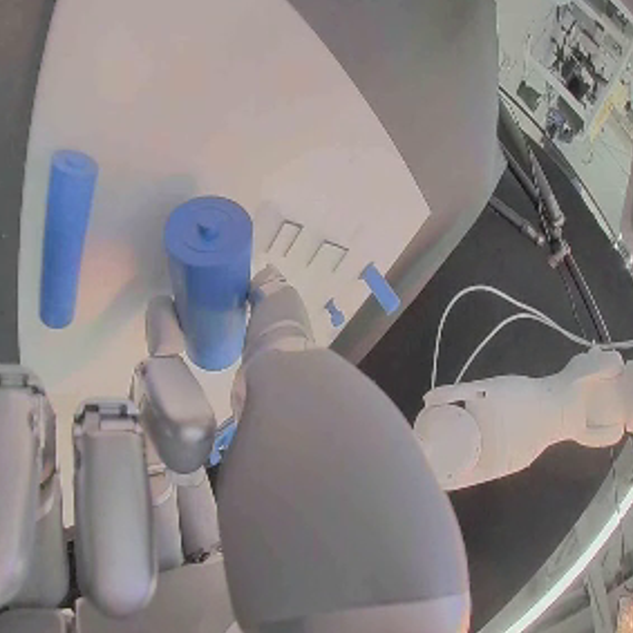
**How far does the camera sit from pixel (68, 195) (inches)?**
2.4 inches

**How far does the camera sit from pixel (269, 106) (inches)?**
4.6 inches

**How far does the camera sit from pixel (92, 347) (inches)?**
4.6 inches

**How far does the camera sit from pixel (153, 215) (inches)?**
4.1 inches

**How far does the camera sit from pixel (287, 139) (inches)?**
5.3 inches

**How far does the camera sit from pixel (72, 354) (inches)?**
4.3 inches

